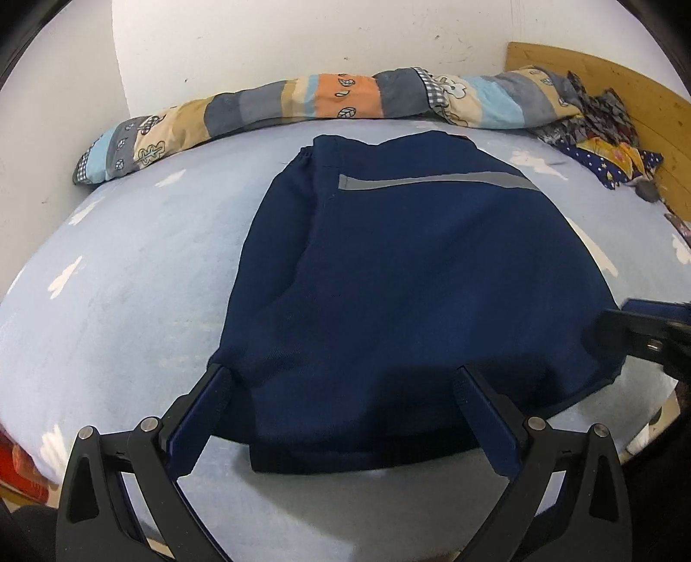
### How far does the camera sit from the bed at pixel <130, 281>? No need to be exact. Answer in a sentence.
The depth is 21 cm.

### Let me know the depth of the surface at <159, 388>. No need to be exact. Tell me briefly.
Around 13 cm.

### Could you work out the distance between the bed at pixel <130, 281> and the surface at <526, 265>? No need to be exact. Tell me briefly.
Best guess: 34 cm.

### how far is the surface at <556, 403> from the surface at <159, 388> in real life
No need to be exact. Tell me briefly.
24 cm

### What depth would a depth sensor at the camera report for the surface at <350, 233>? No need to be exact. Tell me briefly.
Close to 15 cm.

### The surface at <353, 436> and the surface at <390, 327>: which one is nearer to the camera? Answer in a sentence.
It looks like the surface at <353, 436> is nearer.

